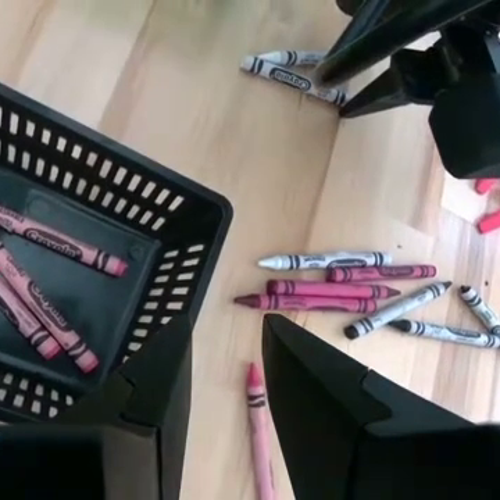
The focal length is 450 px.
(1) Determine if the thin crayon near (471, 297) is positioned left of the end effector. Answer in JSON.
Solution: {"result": false}
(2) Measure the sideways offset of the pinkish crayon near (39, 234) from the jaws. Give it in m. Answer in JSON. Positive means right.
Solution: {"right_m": -0.080}
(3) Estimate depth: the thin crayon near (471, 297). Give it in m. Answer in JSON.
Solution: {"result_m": 0.298}
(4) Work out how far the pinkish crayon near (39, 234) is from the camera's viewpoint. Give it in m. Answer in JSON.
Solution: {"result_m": 0.210}
